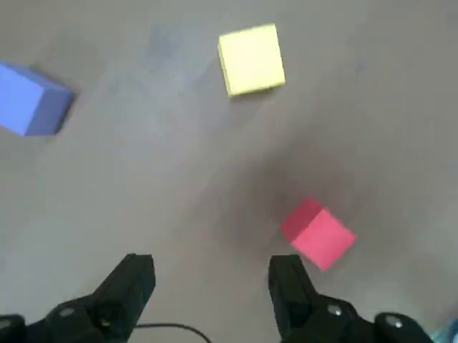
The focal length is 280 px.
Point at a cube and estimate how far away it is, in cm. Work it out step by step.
Location: (250, 57)
Edges: (245, 30), (257, 90)
Apparent size = √((257 − 245)² + (90 − 30)²) = 61 px
Actual size ≈ 6.4 cm
Distance = focal length × actual size / apparent size = 280 × 6.4 / 61 = 29.4 cm
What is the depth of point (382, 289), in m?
0.43
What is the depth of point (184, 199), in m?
0.38
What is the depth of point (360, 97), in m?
0.37
